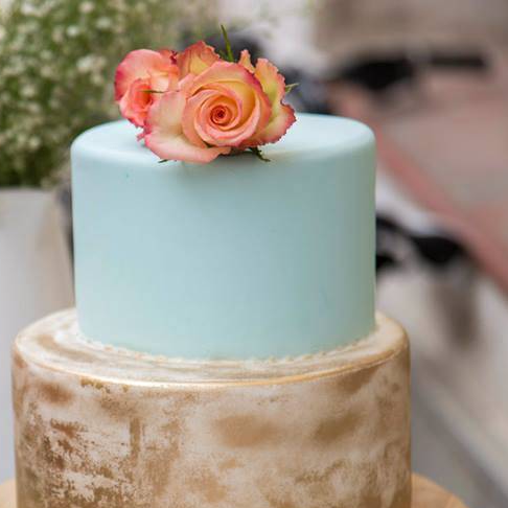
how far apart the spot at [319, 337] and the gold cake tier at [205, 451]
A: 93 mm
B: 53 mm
A
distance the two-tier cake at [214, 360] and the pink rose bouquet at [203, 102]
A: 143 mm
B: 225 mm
A
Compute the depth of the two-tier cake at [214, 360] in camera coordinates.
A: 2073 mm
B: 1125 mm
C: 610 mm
B
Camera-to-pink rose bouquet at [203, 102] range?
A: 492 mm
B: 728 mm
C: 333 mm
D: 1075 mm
D
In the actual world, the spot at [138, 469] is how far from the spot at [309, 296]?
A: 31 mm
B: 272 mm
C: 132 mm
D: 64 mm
C
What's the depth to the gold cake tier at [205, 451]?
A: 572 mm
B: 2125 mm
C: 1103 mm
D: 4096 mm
C
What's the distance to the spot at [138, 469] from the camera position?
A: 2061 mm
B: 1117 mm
B
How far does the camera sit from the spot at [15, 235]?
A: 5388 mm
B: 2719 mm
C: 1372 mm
C
